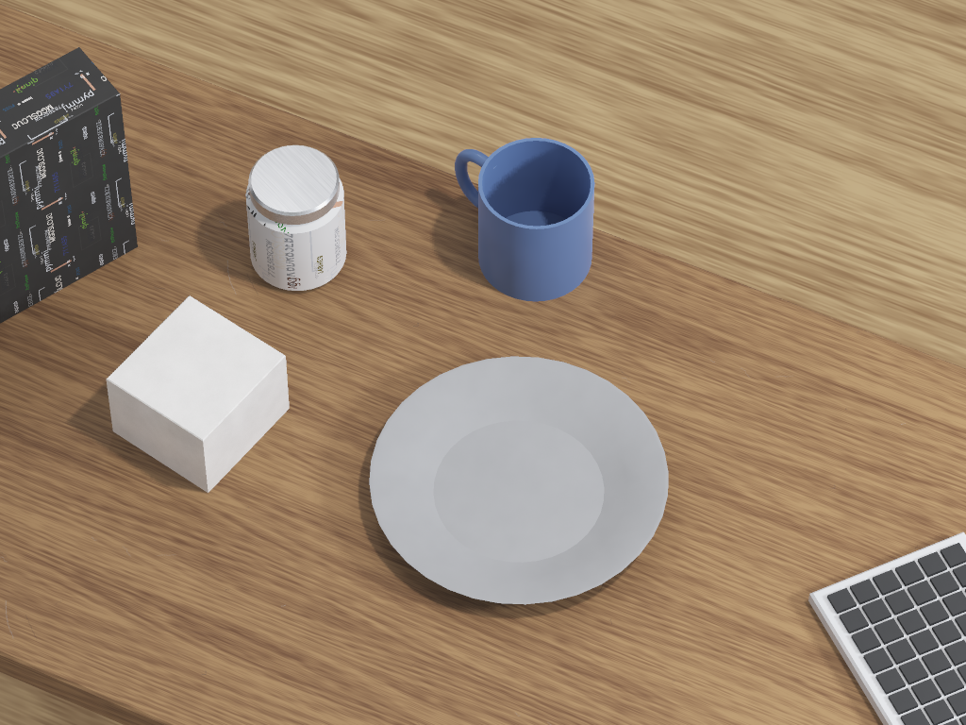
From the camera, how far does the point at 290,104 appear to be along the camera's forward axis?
4294 millimetres

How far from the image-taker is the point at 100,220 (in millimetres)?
3089

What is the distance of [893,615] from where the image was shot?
2928 millimetres

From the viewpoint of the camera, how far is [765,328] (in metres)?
3.099

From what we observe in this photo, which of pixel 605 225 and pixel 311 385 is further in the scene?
pixel 605 225

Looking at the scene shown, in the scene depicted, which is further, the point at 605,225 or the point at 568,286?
the point at 605,225

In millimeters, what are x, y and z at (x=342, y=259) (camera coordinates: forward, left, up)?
(3121, 110, 81)

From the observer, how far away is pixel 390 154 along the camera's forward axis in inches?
126.02

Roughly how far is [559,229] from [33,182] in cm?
40.2

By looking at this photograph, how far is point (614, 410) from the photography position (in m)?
3.033

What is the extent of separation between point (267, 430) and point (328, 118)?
128.1 cm

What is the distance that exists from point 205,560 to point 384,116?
4.520ft

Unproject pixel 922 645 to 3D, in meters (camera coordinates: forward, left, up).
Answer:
(2.910, -0.321, -0.207)

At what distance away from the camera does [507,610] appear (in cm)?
294.7

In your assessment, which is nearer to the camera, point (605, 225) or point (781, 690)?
point (781, 690)

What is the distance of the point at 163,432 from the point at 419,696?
11.16 inches

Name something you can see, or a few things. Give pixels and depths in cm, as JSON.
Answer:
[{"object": "jar", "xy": [296, 218], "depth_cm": 304.4}, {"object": "plate", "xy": [519, 480], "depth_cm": 301.1}]

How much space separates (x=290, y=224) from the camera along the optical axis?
10.004ft
